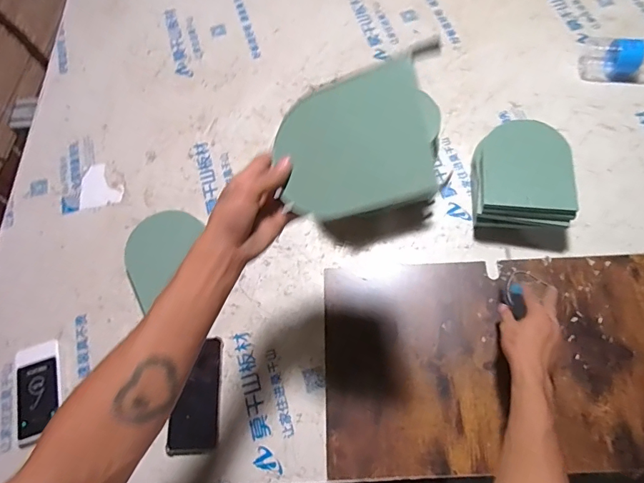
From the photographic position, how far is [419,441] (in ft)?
2.03

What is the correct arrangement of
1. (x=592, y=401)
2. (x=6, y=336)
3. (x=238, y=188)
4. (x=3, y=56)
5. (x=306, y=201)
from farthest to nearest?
(x=3, y=56) > (x=6, y=336) > (x=592, y=401) > (x=306, y=201) > (x=238, y=188)

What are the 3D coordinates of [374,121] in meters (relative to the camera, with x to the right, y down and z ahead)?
(0.061, -0.140, 0.492)

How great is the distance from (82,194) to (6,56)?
733 millimetres

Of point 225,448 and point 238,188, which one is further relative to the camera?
point 225,448

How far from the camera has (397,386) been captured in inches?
25.61

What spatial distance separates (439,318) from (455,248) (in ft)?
0.43

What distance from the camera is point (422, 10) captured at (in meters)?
0.94

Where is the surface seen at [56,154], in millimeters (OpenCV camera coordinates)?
(-527, -173, 882)

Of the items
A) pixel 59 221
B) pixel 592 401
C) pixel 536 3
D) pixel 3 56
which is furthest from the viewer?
pixel 3 56

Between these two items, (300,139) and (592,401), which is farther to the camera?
(592,401)

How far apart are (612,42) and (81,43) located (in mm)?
1129

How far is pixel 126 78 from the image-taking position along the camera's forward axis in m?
0.94

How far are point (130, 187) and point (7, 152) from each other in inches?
28.25

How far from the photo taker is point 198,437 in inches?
25.79

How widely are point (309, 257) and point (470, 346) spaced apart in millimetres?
308

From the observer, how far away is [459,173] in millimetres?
794

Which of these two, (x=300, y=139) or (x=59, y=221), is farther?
(x=59, y=221)

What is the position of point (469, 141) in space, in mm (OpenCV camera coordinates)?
(289, -194, 817)

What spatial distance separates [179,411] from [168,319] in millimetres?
318

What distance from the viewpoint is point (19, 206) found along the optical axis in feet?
2.77

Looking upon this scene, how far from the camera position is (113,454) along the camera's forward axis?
380 mm

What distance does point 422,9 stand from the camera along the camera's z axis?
0.94 metres
